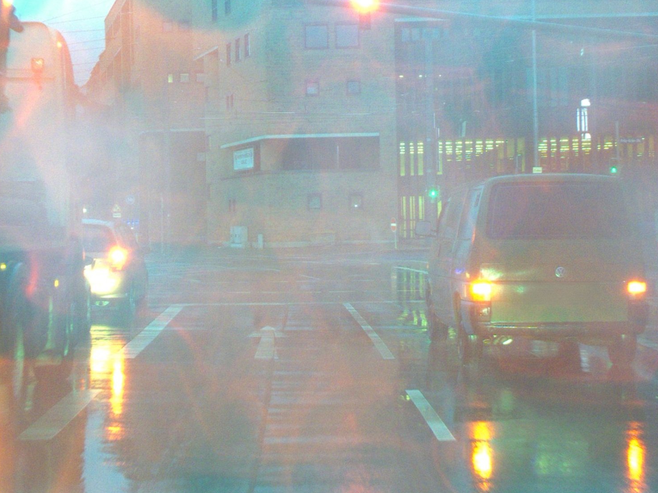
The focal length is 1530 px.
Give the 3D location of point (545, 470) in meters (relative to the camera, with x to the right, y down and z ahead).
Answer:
(2.04, 2.10, 14.48)

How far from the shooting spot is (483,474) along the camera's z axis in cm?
1442

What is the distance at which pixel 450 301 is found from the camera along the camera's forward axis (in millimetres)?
14502

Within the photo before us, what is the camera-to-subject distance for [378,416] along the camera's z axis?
1437 cm

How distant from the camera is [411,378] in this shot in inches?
574

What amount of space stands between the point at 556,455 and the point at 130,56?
6.97 metres

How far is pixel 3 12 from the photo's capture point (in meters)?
9.08

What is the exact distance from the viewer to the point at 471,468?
14508 mm

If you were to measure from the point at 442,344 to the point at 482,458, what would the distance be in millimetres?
1129

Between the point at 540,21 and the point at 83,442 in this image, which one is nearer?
the point at 83,442

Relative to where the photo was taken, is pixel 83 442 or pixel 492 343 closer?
pixel 83 442

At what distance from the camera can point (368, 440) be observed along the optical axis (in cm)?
1455

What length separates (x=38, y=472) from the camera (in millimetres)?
8454

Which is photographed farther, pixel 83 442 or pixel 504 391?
pixel 504 391

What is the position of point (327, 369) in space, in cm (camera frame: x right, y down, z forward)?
(-1, 118, 1467)

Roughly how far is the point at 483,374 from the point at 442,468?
0.96 m

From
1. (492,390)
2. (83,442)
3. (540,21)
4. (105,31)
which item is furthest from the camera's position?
(540,21)

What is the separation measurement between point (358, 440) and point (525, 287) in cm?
215

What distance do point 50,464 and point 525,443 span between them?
703 cm

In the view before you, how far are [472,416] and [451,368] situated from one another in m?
0.48

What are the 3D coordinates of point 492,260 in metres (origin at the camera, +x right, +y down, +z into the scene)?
(1.55, 0.13, 14.49)

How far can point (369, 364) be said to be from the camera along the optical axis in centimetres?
1444

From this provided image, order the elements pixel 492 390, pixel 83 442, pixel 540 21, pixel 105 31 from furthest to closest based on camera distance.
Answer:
pixel 540 21
pixel 492 390
pixel 105 31
pixel 83 442
